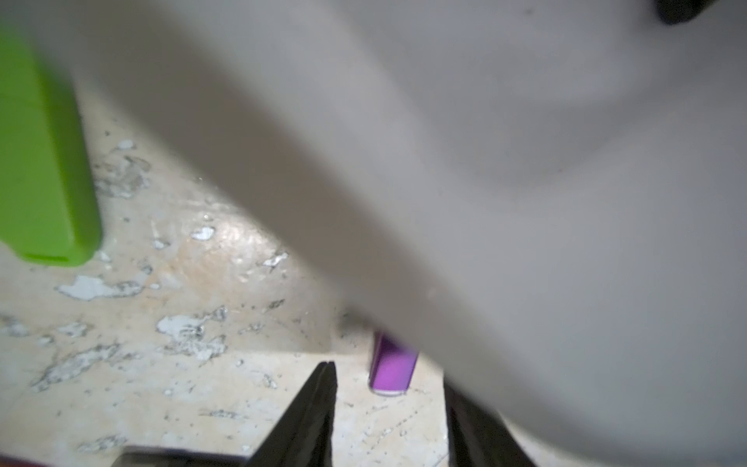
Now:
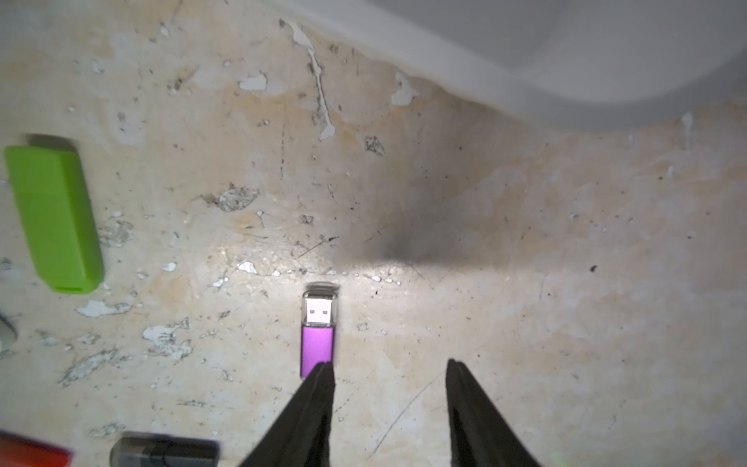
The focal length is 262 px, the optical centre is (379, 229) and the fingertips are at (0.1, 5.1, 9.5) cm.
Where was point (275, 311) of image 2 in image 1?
[345, 303]
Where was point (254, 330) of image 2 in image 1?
[313, 327]
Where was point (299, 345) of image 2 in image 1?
[370, 347]
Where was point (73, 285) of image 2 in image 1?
[55, 252]
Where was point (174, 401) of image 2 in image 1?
[196, 411]
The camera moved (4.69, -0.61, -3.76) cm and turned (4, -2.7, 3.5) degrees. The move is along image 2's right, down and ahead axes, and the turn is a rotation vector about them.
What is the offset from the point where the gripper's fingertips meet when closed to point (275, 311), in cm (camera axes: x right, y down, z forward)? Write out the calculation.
In image 1: (345, 303)
Lens distortion: small
Without the rotation = (345, 303) rotated by (-4, 2.7, -3.5) degrees = (362, 324)
Parallax in x = 362 − 275 = 87 px
Pixels from centre = 362 − 379 = -17 px
Depth = (focal length × move right − pixels from centre × move ahead) / parallax = (262 × 4.69 − (-17) × (-3.76)) / 87 = (1228.78 − 63.92) / 87 = 1164.86 / 87 = 13.4 cm
Right of the camera ≈ -5.4 cm
Down from the camera ≈ 4.0 cm
Offset = (right, down, depth) − fingertips = (-5.4, 4.0, 13.4) − (0.1, 5.1, 9.5) = (-5.5, -1.1, 3.9) cm
If I closed now, would that point be between the fingertips? no
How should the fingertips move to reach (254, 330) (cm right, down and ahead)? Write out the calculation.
In image 1: (313, 327)
Lens distortion: small
Without the rotation = (313, 327) rotated by (-4, 2.7, -3.5) degrees = (331, 351)
Parallax in x = 331 − 254 = 77 px
Pixels from centre = 331 − 379 = -48 px
Depth = (focal length × move right − pixels from centre × move ahead) / parallax = (262 × 4.69 − (-48) × (-3.76)) / 77 = (1228.78 − 180.48) / 77 = 1048.3 / 77 = 13.6 cm
Right of the camera ≈ -6.6 cm
Down from the camera ≈ 4.9 cm
Offset = (right, down, depth) − fingertips = (-6.6, 4.9, 13.6) − (0.1, 5.1, 9.5) = (-6.7, -0.2, 4.1) cm
If I closed now, would that point be between the fingertips? no
